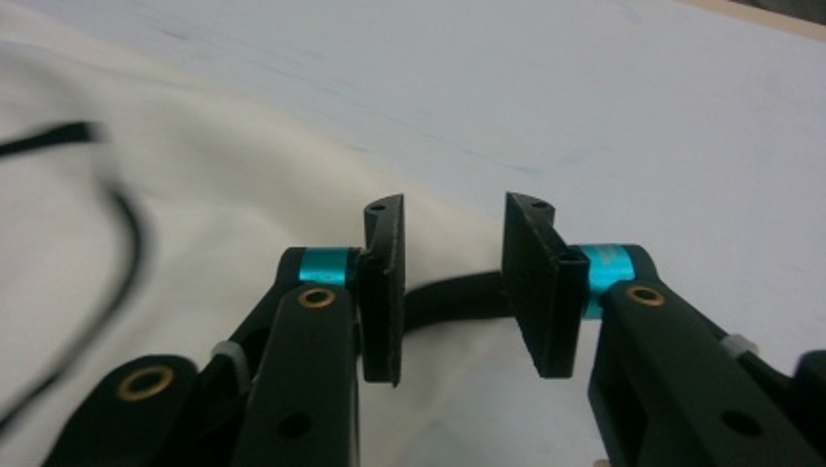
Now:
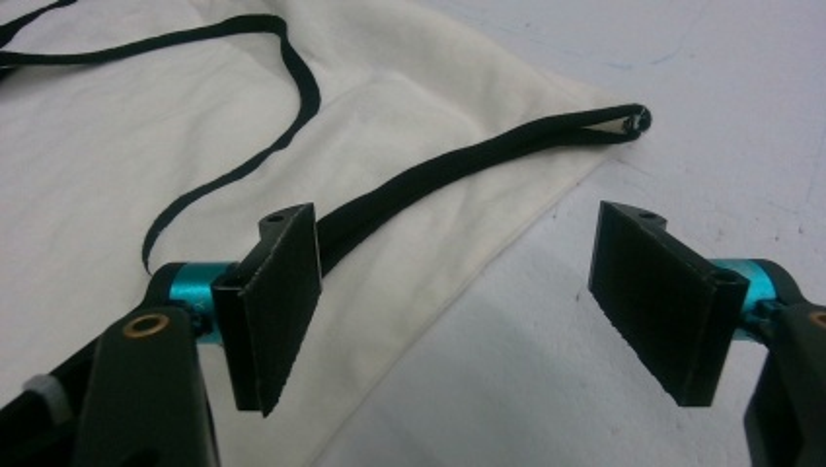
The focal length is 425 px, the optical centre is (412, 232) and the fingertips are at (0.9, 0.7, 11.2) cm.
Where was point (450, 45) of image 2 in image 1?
[311, 174]
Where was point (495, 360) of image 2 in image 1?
out of view
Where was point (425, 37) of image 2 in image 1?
[281, 165]
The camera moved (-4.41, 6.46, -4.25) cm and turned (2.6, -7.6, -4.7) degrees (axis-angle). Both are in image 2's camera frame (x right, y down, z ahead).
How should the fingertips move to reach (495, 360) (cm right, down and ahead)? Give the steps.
Match in image 1: out of view, so can't triangulate
Estimated depth ≈ 12.6 cm
Right of the camera = (x - centre x) · depth / focal length = (495 - 412) · 12.6 / 425 = 2.5 cm
Down from the camera = (y - centre y) · depth / focal length = (360 - 232) · 12.6 / 425 = 3.8 cm
Offset = (right, down, depth) - fingertips = (2.5, 3.8, 12.6) - (0.9, 0.7, 11.2) = (1.6, 3.1, 1.4) cm
Between the fingers? no
